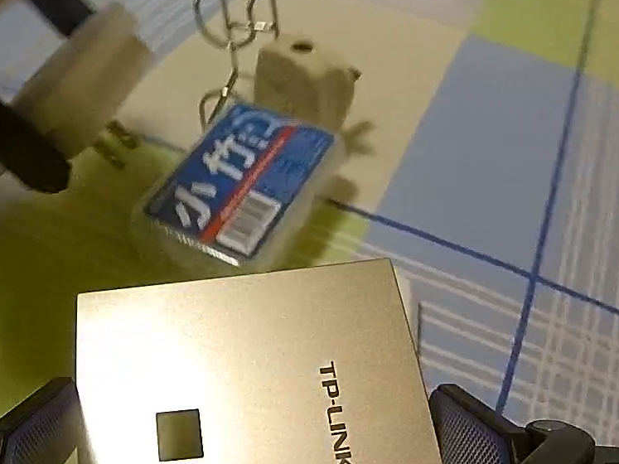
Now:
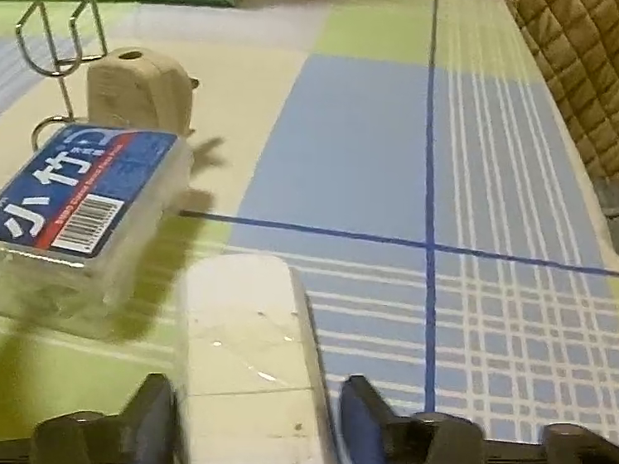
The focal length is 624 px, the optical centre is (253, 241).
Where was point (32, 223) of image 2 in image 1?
[199, 213]
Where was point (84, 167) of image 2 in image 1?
[249, 160]
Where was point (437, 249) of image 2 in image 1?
[538, 282]
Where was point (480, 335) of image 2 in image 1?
[551, 374]
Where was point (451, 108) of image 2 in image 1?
[587, 126]
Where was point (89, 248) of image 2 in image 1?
[247, 249]
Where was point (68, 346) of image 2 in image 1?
hidden
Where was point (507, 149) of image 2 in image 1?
out of view
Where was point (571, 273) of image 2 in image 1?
out of view
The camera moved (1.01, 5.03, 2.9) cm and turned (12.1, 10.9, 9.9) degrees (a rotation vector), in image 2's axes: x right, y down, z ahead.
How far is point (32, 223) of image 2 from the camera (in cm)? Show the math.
Match in image 1: (199, 213)
Lens distortion: too large to triangulate
Estimated depth ≈ 19.0 cm
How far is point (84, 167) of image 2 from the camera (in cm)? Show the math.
Match in image 1: (249, 160)
Lens distortion: small
Corrected for the turn = (249, 160) rotated by (-12.1, -10.9, -9.9) degrees = (126, 304)
Disparity in y = 304 - 167 = 137 px
Pixels from centre = 304 - 241 = 63 px
Depth = (focal length × move down - pixels from centre × move ahead) / disparity = (624 × 5.03 - 63 × 2.9) / 137 = (3138.72 - 182.7) / 137 = 2956.02 / 137 = 21.6 cm
